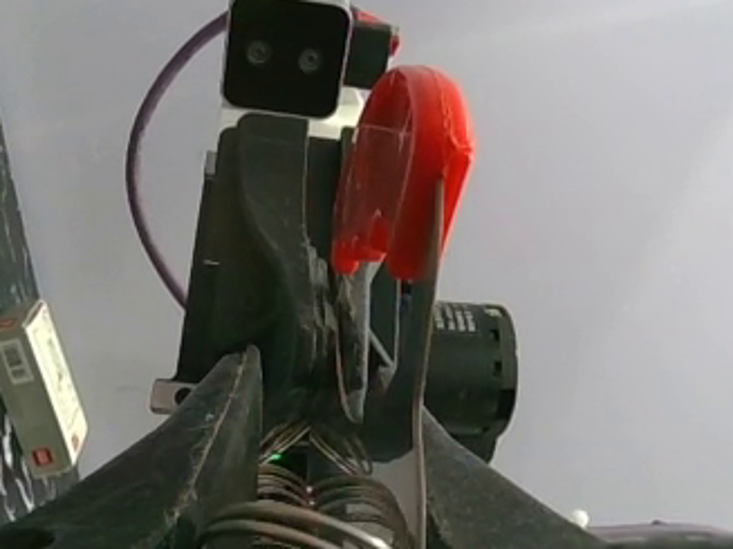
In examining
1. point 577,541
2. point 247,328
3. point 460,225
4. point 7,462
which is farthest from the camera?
point 460,225

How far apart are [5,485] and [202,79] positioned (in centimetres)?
38.2

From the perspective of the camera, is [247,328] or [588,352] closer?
[247,328]

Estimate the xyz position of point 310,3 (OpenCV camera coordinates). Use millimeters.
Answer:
(-19, -92, 295)

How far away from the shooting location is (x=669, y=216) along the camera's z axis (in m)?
0.784

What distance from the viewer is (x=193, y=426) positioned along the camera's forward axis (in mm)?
109

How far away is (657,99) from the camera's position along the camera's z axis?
2.565 feet

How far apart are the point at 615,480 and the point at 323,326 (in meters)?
0.653

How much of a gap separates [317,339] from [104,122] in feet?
2.079

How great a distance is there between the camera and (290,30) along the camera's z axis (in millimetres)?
298

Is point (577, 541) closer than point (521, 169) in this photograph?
Yes

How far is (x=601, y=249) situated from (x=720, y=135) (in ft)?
0.475

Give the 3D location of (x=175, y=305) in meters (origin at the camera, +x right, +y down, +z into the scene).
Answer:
(-0.167, 0.028, 0.765)

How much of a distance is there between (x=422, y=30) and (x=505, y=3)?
77 mm

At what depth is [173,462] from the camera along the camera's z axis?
9.6cm

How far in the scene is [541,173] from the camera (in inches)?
30.72

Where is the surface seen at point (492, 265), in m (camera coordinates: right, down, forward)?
(0.110, -0.008, 0.781)

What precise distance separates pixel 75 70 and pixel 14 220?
154 millimetres

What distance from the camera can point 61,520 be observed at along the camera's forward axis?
0.079 m

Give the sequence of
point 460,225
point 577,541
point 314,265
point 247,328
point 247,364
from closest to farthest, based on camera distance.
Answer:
point 577,541, point 247,364, point 314,265, point 247,328, point 460,225

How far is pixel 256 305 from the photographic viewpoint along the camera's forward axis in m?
0.244

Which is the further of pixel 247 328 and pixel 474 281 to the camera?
pixel 474 281

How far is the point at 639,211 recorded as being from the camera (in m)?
0.783
